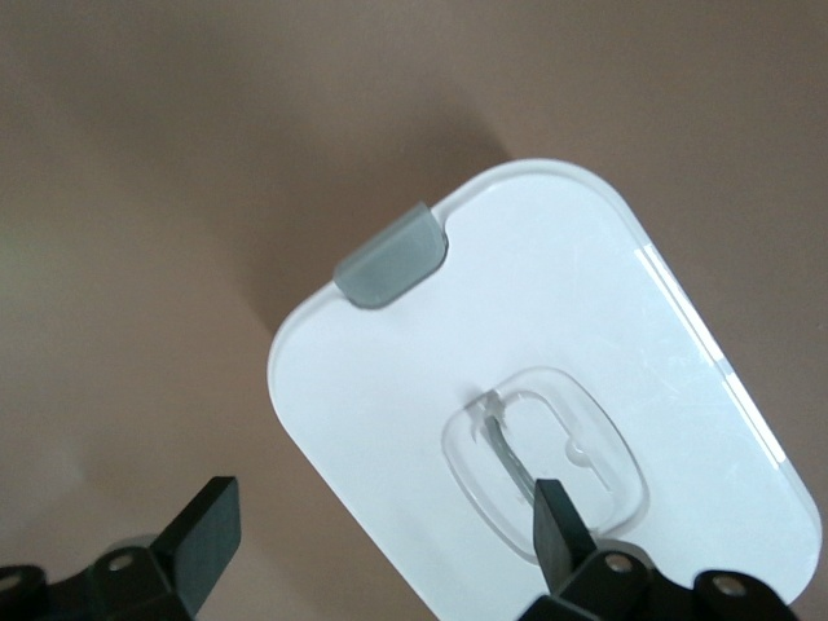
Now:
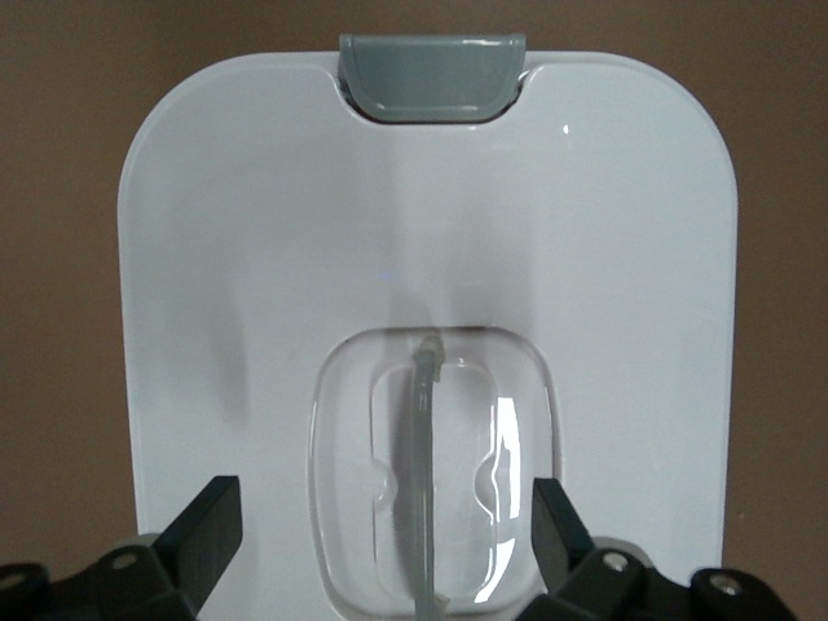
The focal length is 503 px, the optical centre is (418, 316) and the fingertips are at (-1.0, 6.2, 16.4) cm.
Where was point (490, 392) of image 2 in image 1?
[545, 404]
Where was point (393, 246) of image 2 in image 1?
[436, 364]
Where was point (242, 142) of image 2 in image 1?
[324, 366]
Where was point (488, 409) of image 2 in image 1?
[549, 414]
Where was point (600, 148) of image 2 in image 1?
[515, 237]
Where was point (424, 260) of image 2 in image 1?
[458, 360]
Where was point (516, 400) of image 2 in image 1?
[564, 399]
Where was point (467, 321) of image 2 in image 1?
[503, 377]
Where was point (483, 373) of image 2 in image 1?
[534, 396]
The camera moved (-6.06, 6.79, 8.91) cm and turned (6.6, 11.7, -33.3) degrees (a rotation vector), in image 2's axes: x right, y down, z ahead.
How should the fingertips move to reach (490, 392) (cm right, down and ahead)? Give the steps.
Match in image 1: (545, 404)
Lens distortion: small
With the camera's turn undone = (545, 404) rotated by (-6.6, -11.7, 33.3) degrees = (362, 488)
Disparity in x = 362 - 490 = -128 px
Pixels from centre = 362 - 418 = -56 px
Depth = (focal length × move right - pixels from centre × move ahead) / disparity = (503 × (-6.06) - (-56) × 8.91) / (-128) = (-3048.18 - (-498.96)) / (-128) = -2549.22 / (-128) = 19.9 cm
Right of the camera = (x - centre x) × depth / focal length = (490 - 418) × 19.9 / 503 = 2.8 cm
Down from the camera = (y - centre y) × depth / focal length = (392 - 316) × 19.9 / 503 = 3.0 cm
Offset = (right, down, depth) - fingertips = (2.8, 3.0, 19.9) - (-1.0, 6.2, 16.4) = (3.8, -3.2, 3.5) cm
Would the fingertips close on that exact spot? no
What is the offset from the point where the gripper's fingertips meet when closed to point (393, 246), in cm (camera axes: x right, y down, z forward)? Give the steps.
Match in image 1: (436, 364)
Lens distortion: small
With the camera's turn undone = (436, 364) rotated by (-6.6, -11.7, 33.3) degrees = (290, 394)
Disparity in y = 394 - 246 = 148 px
Pixels from centre = 394 - 316 = 78 px
Depth = (focal length × move down - pixels from centre × move ahead) / disparity = (503 × 6.79 - 78 × 8.91) / 148 = (3415.37 - 694.98) / 148 = 2720.39 / 148 = 18.4 cm
Right of the camera = (x - centre x) × depth / focal length = (393 - 418) × 18.4 / 503 = -0.9 cm
Down from the camera = (y - centre y) × depth / focal length = (246 - 316) × 18.4 / 503 = -2.6 cm
Offset = (right, down, depth) - fingertips = (-0.9, -2.6, 18.4) - (-1.0, 6.2, 16.4) = (0.1, -8.8, 2.0) cm
Would the fingertips close on that exact spot? no
